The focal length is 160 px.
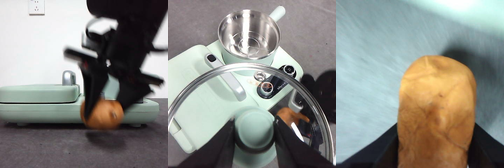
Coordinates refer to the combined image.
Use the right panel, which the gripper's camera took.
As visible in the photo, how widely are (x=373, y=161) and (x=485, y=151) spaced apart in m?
0.05

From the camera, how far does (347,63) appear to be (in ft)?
0.63

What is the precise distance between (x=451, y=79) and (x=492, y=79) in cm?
7.7

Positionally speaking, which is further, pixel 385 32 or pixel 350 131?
pixel 350 131

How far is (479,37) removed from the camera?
14.2 centimetres

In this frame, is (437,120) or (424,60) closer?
(437,120)

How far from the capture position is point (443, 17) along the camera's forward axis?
15.1 cm

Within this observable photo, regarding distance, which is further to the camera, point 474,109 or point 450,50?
point 450,50

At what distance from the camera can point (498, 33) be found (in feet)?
0.45

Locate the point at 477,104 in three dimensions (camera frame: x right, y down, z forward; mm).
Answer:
(56, 20, 150)

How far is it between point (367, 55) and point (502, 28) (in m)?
0.14

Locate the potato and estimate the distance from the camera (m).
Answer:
(437, 111), 0.077 m

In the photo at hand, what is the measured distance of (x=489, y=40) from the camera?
139 mm

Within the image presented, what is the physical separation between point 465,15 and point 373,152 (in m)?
0.13

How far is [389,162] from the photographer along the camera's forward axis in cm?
8.6

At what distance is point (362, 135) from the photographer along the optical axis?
0.19m

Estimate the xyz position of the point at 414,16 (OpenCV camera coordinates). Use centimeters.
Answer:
(-0.5, -6.8, 16.1)

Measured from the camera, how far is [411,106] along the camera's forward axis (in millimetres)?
84
